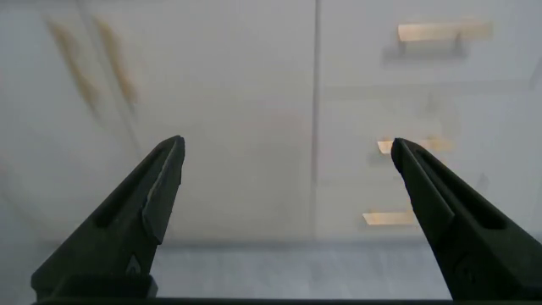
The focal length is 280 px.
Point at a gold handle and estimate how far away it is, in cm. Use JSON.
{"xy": [110, 39], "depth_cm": 45.5}
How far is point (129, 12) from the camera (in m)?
0.431
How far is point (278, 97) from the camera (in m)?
0.507
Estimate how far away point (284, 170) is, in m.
0.600
